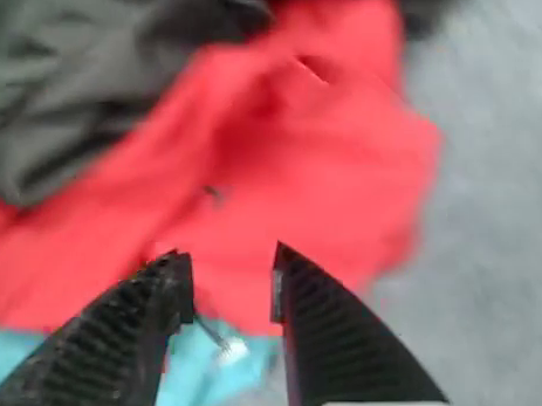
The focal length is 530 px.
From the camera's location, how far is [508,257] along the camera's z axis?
289 mm

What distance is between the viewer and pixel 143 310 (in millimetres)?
108

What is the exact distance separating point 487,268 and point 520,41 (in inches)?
4.56

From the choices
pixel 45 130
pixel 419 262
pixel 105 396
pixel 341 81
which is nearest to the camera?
pixel 105 396

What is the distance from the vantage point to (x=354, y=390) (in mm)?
88

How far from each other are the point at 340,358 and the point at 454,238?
0.672ft

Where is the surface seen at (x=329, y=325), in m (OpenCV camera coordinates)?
(0.011, 0.023, 0.104)

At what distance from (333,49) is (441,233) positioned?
0.375ft

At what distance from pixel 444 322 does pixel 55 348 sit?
235 millimetres

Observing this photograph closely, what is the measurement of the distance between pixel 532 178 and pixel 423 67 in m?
0.08

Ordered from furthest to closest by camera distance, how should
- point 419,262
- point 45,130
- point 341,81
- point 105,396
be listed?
point 419,262 > point 341,81 > point 45,130 > point 105,396

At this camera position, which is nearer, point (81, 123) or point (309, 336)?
point (309, 336)

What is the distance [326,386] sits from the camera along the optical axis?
88mm

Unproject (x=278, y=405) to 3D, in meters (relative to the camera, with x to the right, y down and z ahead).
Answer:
(0.003, 0.105, 0.285)

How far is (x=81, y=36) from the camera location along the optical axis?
0.548ft

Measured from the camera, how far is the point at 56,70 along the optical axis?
166 mm

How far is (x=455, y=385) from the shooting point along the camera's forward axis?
29.4 centimetres

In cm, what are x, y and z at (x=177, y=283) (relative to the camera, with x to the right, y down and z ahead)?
(-2.2, 1.9, 12.2)

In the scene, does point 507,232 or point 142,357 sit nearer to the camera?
point 142,357

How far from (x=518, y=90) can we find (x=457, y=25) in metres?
0.05

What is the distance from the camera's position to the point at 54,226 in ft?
0.63

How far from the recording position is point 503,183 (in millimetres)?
283
